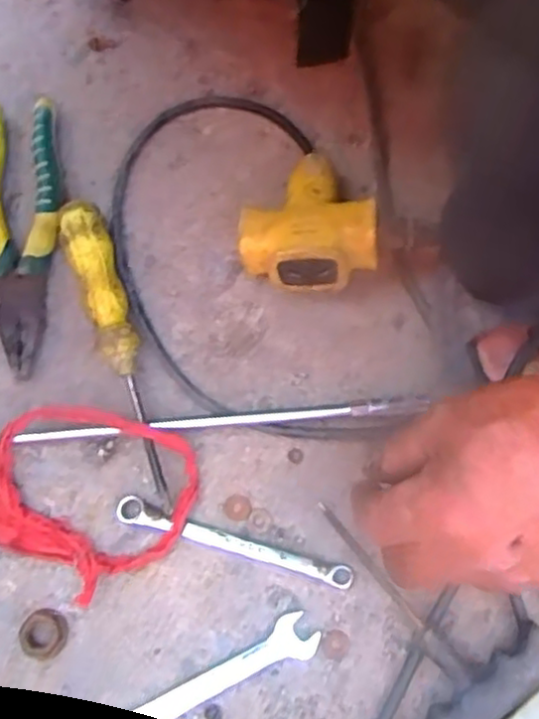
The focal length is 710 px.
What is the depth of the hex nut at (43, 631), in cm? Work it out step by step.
Edge pixels: (43, 608), (43, 660)
Real size parallel to the image plane ≈ 2.9 cm
Size in the image = 660 − 608 = 52 px
Depth = focal length × real size ÷ size in the image = 710 × 2.9 ÷ 52 = 39.6 cm
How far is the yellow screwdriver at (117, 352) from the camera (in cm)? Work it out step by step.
Edge pixels: (64, 205), (170, 507)
Real size parallel to the image plane ≈ 19.5 cm
Size in the image = √((170 − 64)² + (507 − 205)²) = 320 px
Depth = focal length × real size ÷ size in the image = 710 × 19.5 ÷ 320 = 43.3 cm
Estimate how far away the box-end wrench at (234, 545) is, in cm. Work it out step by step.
Edge pixels: (117, 506), (353, 583)
Real size parallel to the image plane ≈ 14.1 cm
Size in the image = √((353 − 117)² + (583 − 506)²) = 248 px
Depth = focal length × real size ÷ size in the image = 710 × 14.1 ÷ 248 = 40.4 cm
